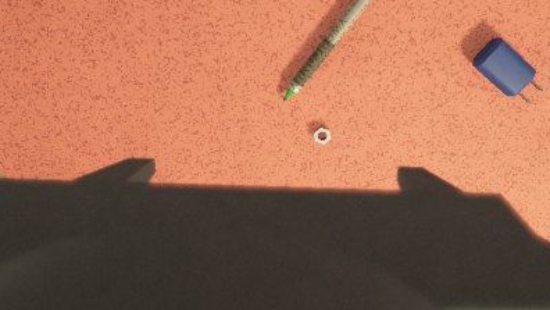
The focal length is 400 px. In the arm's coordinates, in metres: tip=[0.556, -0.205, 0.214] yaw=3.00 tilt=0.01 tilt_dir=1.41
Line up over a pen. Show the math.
Pen: at (346, 20)
Where the gripper would land: (299, 55)
Gap right in the picture ~ 0.035 m
Gap up in the picture ~ 0.029 m
Picture right, in the arm's axes = (cos(yaw), sin(yaw)) = (cos(3.00), sin(3.00)) = (-0.990, 0.141)
Picture up, in the arm's axes = (-sin(yaw), cos(yaw)) = (-0.141, -0.990)
Move = gap right * picture right + gap up * picture up = 0.035 * (-0.990, 0.141) + 0.029 * (-0.141, -0.990) = (-0.039, -0.024) m
New position = tip + move = (0.556, -0.205) + (-0.039, -0.024) = (0.517, -0.229) m
Length of the move = sqrt((-0.039)**2 + (-0.024)**2) = 0.046 m
Already lined up (within 0.02 m)? 0.046 >= 0.02, so no
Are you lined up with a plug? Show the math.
Plug: at (504, 68)
Where the gripper would land: (299, 55)
Gap right in the picture ~ 0.159 m
Gap up in the picture ~ -0.002 m
Picture right, in the arm's axes = (cos(yaw), sin(yaw)) = (cos(3.00), sin(3.00)) = (-0.990, 0.141)
Picture up, in the arm's axes = (-sin(yaw), cos(yaw)) = (-0.141, -0.990)
Move = gap right * picture right + gap up * picture up = 0.159 * (-0.990, 0.141) + (-0.002) * (-0.141, -0.990) = (-0.157, 0.024) m
New position = tip + move = (0.556, -0.205) + (-0.157, 0.024) = (0.399, -0.181) m
Length of the move = sqrt((-0.157)**2 + 0.024**2) = 0.159 m
Lined up (within 0.02 m)? 0.159 >= 0.02, so no
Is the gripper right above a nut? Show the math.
Nut: at (321, 129)
Where the gripper would land: (299, 55)
Gap right in the picture ~ 0.020 m
Gap up in the picture ~ -0.061 m
Picture right, in the arm's axes = (cos(yaw), sin(yaw)) = (cos(3.00), sin(3.00)) = (-0.990, 0.141)
Picture up, in the arm's axes = (-sin(yaw), cos(yaw)) = (-0.141, -0.990)
Move = gap right * picture right + gap up * picture up = 0.020 * (-0.990, 0.141) + (-0.061) * (-0.141, -0.990) = (-0.011, 0.063) m
New position = tip + move = (0.556, -0.205) + (-0.011, 0.063) = (0.545, -0.142) m
Length of the move = sqrt((-0.011)**2 + 0.063**2) = 0.064 m
Lined up (within 0.02 m)? 0.064 >= 0.02, so no
